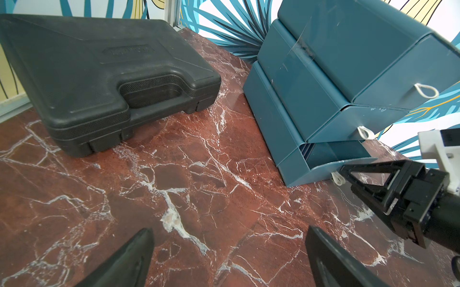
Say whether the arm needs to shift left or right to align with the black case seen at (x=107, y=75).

left

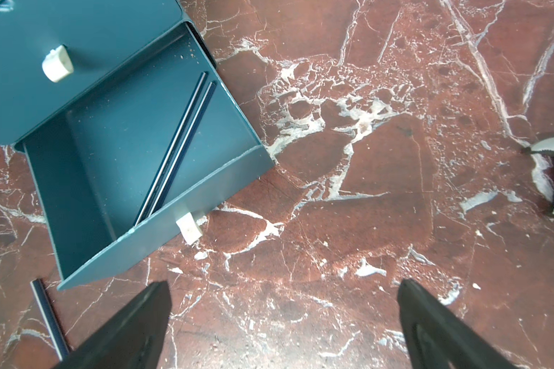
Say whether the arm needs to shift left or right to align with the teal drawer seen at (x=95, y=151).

left

